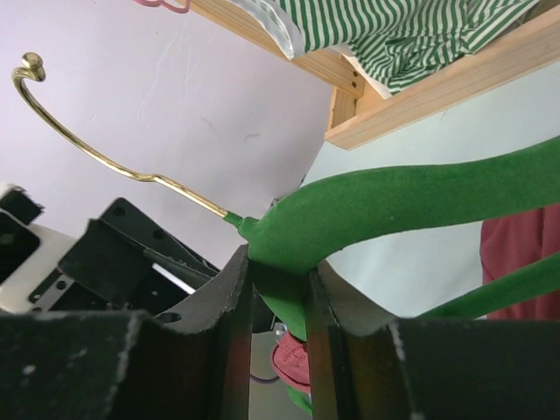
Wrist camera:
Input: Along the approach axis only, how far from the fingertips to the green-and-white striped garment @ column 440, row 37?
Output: Approximately 311 millimetres.
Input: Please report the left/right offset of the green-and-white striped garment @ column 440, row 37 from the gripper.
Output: 177 millimetres to the right, roughly.
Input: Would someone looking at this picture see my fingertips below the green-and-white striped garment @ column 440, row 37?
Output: Yes.
